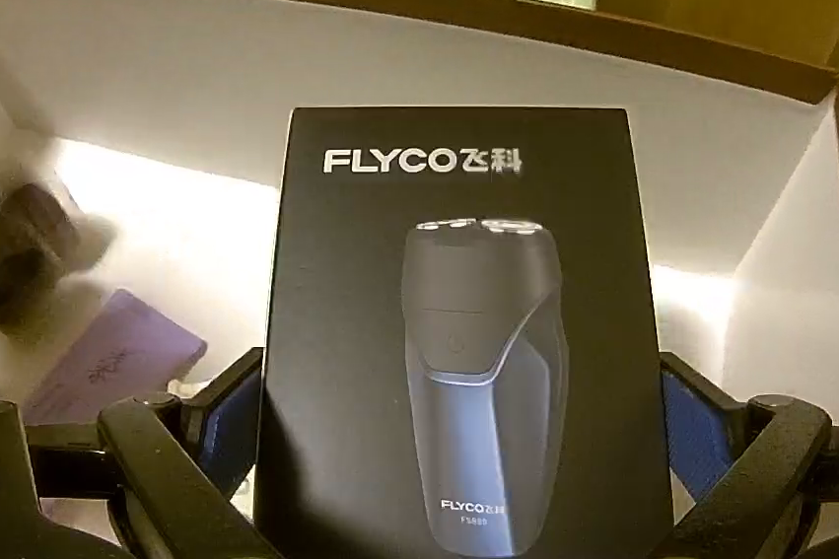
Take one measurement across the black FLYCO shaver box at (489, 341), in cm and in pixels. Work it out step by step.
Physical size ≈ 6.7 cm
Opposite edges: (268, 339), (656, 343)
Apparent size = sqrt((656 - 268)^2 + (343 - 339)^2) = 388 px
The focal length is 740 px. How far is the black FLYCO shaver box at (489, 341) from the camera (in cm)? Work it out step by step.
Distance from the camera = focal length * physical size / apparent size = 740 * 6.7 / 388 = 12.8 cm
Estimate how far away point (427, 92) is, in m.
0.229
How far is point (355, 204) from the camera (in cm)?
13.7
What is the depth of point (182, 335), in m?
0.257
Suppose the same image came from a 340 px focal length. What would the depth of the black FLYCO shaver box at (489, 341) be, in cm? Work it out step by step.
Distance from the camera = focal length * physical size / apparent size = 340 * 6.7 / 388 = 5.9 cm
